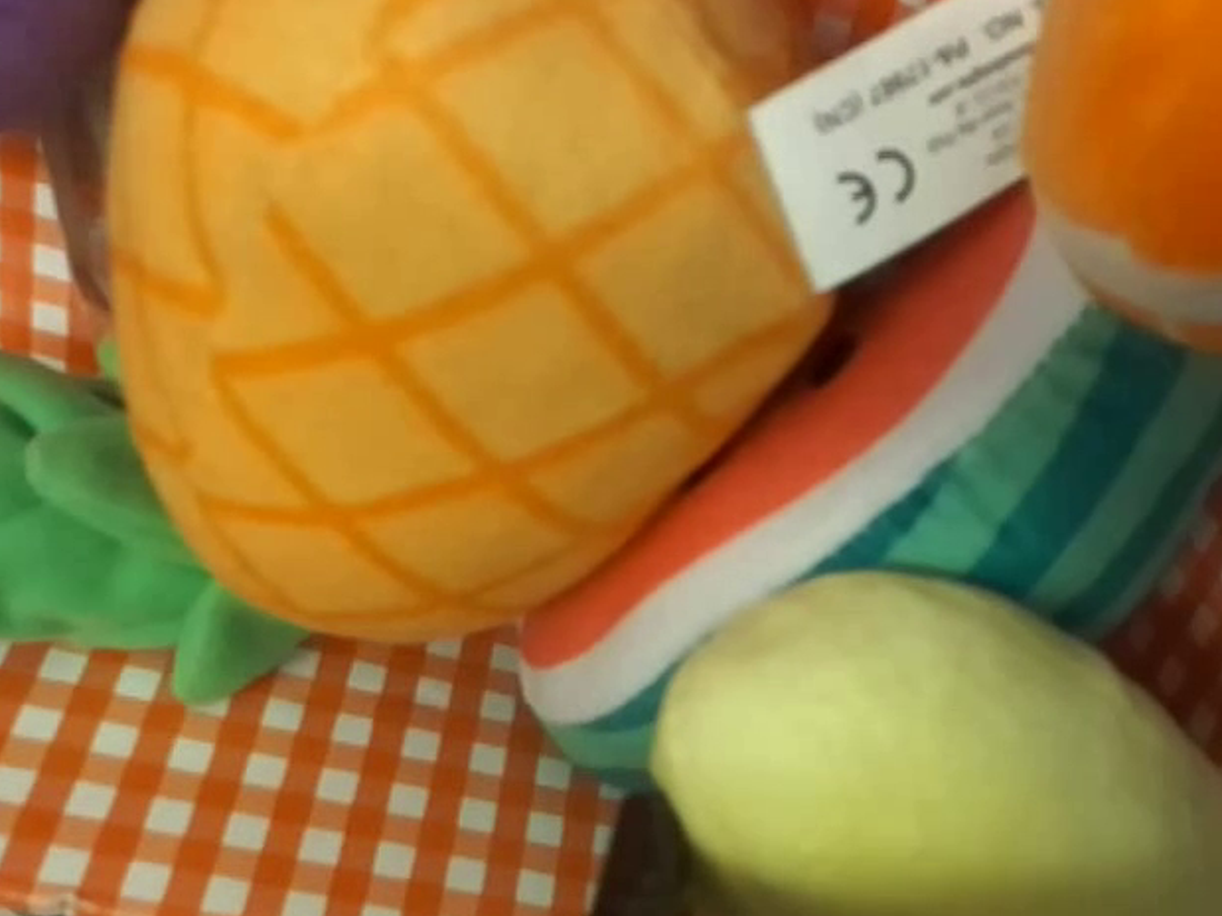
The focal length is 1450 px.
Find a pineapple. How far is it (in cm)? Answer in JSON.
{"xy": [449, 303], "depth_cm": 14.0}
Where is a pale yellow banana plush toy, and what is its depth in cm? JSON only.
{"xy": [982, 818], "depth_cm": 13.6}
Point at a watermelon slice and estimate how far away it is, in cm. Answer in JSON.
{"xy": [903, 480], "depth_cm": 14.9}
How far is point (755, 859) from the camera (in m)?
0.140
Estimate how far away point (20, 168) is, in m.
0.221
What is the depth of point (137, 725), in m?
0.211
